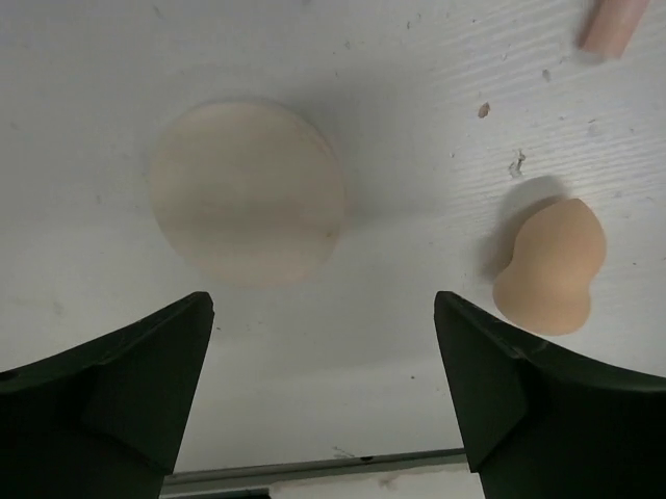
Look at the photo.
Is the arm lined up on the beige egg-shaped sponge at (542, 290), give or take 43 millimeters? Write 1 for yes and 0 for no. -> 0
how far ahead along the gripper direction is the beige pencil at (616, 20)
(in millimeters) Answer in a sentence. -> Counting only the direction the gripper points, the beige pencil at (616, 20) is ahead of the jaw tips by 67 millimeters.
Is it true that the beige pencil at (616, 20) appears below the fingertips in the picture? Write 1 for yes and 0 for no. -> 0.
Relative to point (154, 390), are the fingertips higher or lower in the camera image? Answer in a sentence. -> In the camera image, the fingertips appear higher than point (154, 390).
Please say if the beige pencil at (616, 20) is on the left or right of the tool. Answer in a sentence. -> Relative to my fingers, the beige pencil at (616, 20) is on my right.
